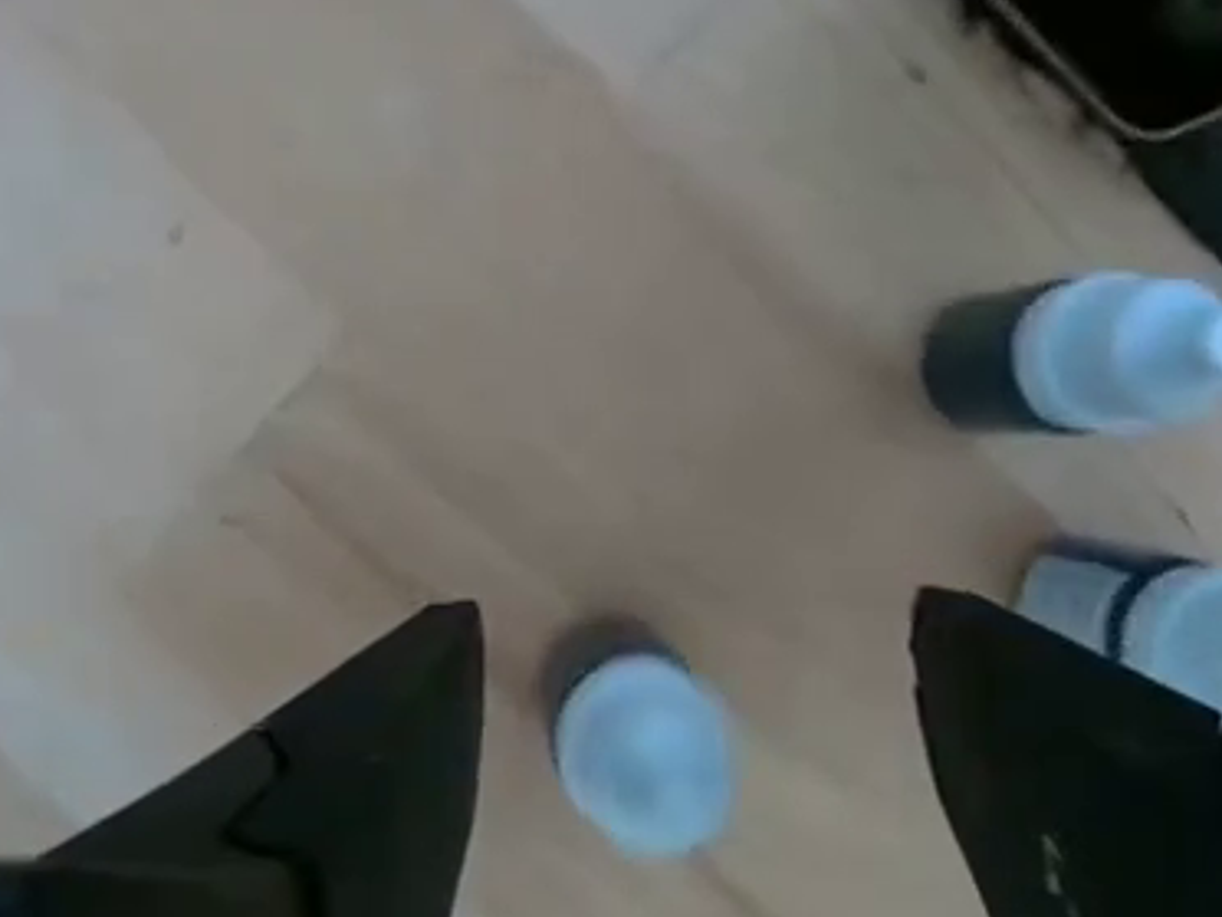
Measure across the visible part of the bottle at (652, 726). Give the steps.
Actual span ≈ 1.8 cm
Edges: (574, 805), (697, 682)
Span in pixels = √((697 − 574)² + (805 − 682)²) = 174 px
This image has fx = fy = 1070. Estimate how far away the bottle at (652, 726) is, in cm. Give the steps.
Depth = focal length × actual span ÷ span in pixels = 1070 × 1.8 ÷ 174 = 11.1 cm
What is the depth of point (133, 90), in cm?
13.5
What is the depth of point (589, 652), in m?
0.142
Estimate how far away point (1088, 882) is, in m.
0.076
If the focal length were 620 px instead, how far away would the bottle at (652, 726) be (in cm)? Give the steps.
Depth = focal length × actual span ÷ span in pixels = 620 × 1.8 ÷ 174 = 6.4 cm
